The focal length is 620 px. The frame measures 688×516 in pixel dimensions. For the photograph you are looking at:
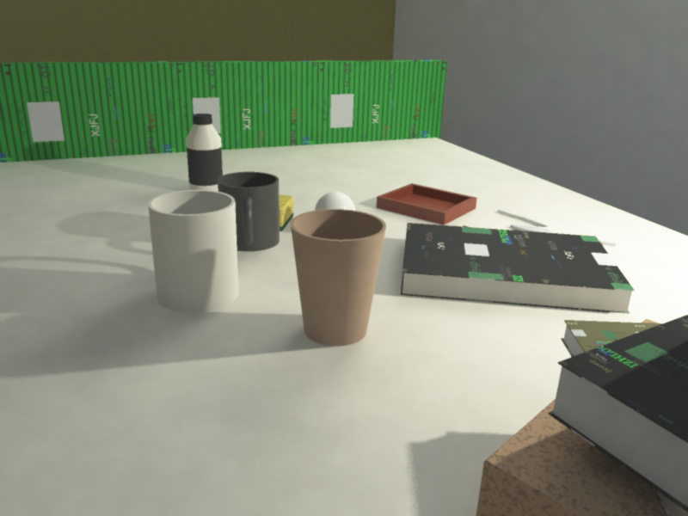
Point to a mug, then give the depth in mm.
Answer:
[194, 249], 595 mm

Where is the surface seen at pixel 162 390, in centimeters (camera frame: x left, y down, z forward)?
(14.7, 10.7, 49.8)

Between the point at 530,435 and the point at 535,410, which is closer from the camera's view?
the point at 530,435

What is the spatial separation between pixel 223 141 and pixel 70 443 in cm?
92.9

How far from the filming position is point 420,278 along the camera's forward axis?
0.665 m

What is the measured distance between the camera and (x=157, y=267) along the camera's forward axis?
0.617 meters

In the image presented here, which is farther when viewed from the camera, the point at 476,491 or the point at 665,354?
the point at 476,491

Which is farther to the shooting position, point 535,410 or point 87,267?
point 87,267

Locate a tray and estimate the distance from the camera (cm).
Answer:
(428, 200), 98.9 cm

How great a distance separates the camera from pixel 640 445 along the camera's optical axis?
1.014 feet

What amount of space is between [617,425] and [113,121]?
1.105 metres

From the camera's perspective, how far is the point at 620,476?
0.336 meters

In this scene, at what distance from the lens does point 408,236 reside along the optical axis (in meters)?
0.764

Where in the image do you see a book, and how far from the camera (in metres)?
(512,268), 0.681 metres

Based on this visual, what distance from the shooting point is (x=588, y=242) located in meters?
0.764

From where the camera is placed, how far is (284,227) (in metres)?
0.854

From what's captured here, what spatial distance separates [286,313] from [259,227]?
6.95 inches

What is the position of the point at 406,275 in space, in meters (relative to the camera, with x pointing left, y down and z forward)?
(-0.067, 0.019, 0.666)

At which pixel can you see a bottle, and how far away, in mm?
(204,154), 966 mm

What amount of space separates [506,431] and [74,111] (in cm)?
101.9

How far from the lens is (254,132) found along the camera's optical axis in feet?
4.274
